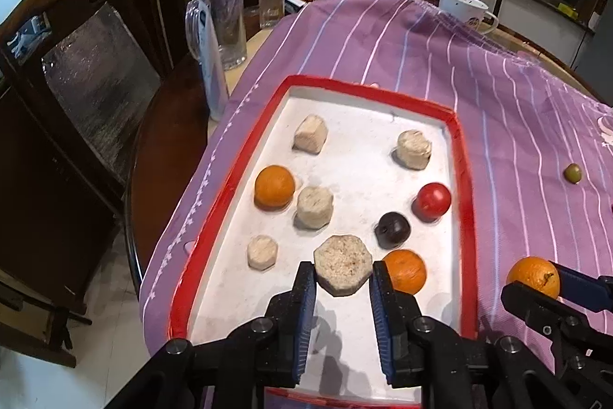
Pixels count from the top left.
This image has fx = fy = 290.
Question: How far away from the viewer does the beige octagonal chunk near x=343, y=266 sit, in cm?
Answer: 10.9 cm

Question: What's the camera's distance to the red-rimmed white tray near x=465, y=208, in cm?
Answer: 23.7 cm

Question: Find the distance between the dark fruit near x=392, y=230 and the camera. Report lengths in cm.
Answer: 21.6 cm

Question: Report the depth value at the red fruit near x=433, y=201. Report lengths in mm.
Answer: 233 mm

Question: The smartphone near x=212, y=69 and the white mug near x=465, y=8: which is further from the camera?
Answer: the white mug

